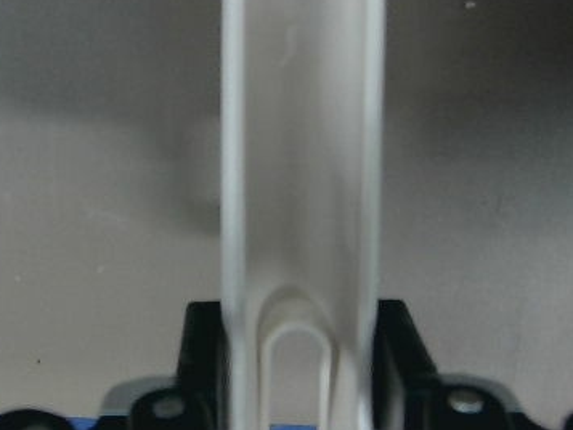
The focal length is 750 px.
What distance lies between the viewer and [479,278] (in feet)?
0.806

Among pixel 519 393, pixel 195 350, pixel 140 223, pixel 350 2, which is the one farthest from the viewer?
pixel 519 393

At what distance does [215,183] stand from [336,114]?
0.077 metres

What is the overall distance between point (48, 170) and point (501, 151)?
0.451 feet

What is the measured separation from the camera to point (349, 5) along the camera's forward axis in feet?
0.513

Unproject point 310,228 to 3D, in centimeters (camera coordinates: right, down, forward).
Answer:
(0.5, 0.3, 16.4)

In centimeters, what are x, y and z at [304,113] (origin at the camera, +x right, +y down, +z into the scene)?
(0.4, -2.2, 16.3)

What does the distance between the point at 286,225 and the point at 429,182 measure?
0.262ft

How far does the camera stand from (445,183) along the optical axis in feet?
0.760

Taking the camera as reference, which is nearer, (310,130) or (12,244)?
(310,130)

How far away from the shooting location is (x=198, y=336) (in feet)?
0.450

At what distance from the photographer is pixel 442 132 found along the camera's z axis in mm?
224

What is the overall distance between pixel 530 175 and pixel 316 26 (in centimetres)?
10.1

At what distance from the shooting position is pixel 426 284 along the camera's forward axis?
0.246m

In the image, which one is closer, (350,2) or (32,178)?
(350,2)

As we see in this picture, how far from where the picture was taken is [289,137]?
164 mm

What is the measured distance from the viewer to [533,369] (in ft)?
0.858

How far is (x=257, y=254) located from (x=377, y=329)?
3.3 centimetres

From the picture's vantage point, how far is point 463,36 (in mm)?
212

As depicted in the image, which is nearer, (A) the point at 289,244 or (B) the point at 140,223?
(A) the point at 289,244

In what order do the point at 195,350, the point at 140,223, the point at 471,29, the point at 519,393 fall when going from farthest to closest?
the point at 519,393, the point at 140,223, the point at 471,29, the point at 195,350

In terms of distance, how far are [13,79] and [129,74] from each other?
0.034 metres

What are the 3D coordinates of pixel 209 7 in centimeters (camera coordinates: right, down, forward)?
(-2.2, -5.9, 20.8)
